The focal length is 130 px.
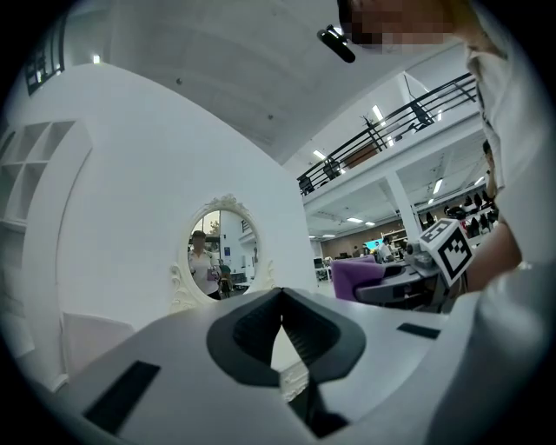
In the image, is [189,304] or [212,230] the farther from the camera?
[212,230]

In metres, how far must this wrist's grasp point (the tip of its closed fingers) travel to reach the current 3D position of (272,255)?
0.82

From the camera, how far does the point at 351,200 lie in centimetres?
329.3

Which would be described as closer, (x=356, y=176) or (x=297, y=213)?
(x=297, y=213)

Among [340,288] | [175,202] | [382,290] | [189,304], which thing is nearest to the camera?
[382,290]

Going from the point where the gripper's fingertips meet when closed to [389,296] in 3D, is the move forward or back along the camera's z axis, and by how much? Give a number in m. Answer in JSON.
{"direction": "forward", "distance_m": 0.033}

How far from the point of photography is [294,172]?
5.27 meters

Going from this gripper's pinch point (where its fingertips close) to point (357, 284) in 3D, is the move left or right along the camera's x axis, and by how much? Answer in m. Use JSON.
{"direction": "right", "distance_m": 0.121}

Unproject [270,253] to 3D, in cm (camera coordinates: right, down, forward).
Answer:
(-5.3, 21.6, 90.9)

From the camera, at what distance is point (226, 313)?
69 millimetres

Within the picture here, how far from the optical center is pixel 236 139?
3.540 feet

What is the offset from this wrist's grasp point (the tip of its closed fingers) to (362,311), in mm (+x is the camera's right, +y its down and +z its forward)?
(44, 1, -47)

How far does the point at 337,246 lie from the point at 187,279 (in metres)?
6.31

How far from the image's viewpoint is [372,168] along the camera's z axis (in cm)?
215.8

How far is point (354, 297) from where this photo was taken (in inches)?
7.25

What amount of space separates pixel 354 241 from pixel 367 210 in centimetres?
199.0

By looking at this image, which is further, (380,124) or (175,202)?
(380,124)

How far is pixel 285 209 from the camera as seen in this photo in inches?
46.00

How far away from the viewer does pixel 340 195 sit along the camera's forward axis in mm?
2750

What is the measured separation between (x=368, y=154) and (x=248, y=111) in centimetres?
350.8

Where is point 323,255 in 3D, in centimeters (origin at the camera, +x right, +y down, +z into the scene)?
(212.7, 151.3, 585.8)

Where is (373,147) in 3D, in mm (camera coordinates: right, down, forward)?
(2143, -1707, 2338)

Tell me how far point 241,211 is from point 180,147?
25.54 inches

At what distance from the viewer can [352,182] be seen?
98.61 inches

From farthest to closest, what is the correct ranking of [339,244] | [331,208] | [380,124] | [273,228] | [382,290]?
[339,244], [331,208], [380,124], [273,228], [382,290]

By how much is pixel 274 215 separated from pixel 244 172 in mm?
427

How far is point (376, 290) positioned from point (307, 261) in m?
1.03
